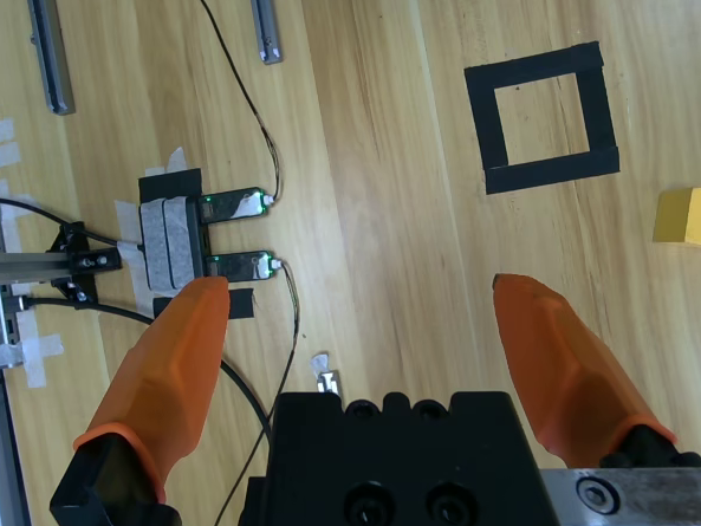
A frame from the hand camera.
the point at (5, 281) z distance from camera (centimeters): 31.4
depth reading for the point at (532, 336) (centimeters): 12.0
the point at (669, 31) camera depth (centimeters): 35.2
